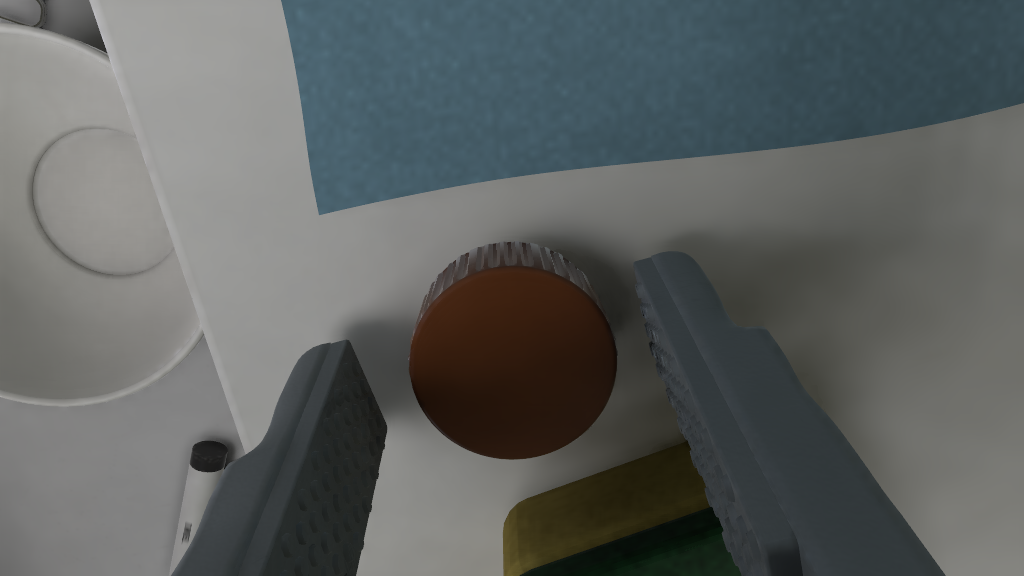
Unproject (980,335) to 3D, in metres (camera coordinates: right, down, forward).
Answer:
(0.097, 0.010, 0.149)

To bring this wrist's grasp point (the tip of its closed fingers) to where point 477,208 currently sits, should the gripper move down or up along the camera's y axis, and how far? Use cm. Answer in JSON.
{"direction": "up", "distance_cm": 2.3}

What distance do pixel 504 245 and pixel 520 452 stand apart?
1.52 inches

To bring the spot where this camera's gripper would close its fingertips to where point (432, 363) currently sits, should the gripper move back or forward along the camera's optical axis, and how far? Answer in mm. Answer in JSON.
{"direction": "back", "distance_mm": 20}

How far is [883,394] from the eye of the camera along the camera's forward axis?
0.152 m

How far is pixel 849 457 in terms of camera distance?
0.243 feet

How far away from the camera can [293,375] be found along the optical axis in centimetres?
12.8

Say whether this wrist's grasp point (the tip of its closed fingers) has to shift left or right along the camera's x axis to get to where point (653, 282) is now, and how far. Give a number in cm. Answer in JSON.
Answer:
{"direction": "right", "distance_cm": 2.6}

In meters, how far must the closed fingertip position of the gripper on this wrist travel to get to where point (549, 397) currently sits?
0.023

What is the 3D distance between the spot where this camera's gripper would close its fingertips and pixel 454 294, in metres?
0.025

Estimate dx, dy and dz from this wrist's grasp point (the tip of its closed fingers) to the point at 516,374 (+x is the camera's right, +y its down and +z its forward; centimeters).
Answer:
(0.3, 0.7, -1.9)

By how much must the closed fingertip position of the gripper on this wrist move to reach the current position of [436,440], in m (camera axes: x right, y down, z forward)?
(-0.014, 0.025, 0.007)

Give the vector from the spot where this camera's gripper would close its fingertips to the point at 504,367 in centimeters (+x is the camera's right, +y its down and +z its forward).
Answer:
(0.0, 0.6, -1.9)

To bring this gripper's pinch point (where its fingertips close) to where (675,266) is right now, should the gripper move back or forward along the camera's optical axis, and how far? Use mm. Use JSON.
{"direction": "back", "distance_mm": 24}

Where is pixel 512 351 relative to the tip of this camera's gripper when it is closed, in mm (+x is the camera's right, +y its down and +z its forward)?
(2, 3, -20)

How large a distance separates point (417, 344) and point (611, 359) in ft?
0.112

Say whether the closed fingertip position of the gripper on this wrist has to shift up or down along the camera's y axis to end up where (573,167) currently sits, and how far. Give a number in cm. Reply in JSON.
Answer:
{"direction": "up", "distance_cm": 3.1}

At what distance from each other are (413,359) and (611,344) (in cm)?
3.5

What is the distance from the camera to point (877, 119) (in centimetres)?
13.4

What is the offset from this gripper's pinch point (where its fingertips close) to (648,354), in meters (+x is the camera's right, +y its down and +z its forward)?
(0.030, 0.006, 0.002)
